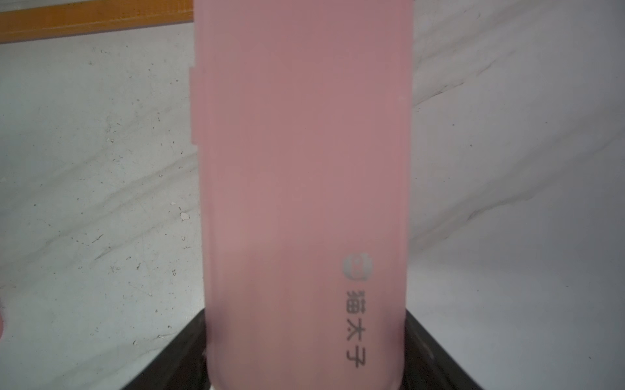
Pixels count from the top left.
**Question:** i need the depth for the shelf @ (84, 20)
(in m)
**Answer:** 0.196 metres

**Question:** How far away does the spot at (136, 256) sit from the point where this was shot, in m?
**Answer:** 0.200 metres

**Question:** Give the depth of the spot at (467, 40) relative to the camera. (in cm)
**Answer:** 18.0 centimetres

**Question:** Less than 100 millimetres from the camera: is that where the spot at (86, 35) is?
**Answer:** no

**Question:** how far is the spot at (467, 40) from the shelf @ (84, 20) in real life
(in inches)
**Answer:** 13.1 inches

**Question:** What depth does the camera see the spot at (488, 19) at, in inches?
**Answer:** 7.0 inches

